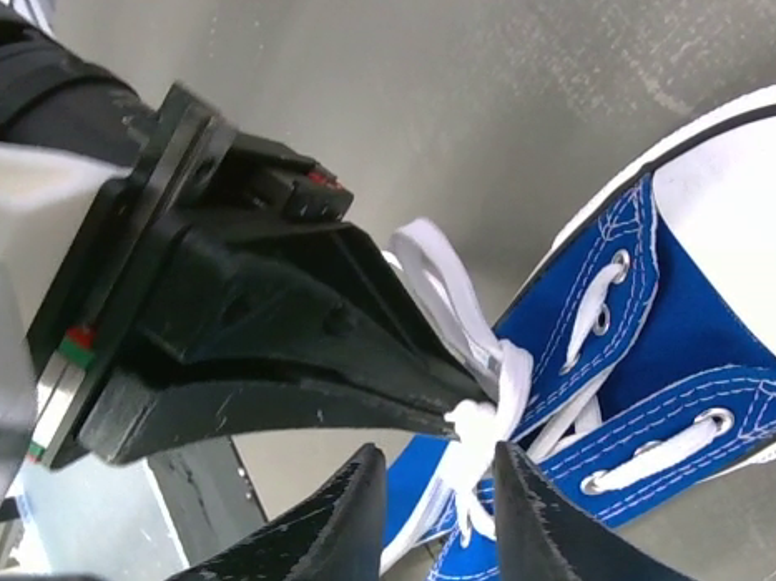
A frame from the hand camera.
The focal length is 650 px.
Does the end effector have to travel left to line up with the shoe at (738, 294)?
Nope.
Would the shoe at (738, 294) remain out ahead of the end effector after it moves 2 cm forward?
Yep.
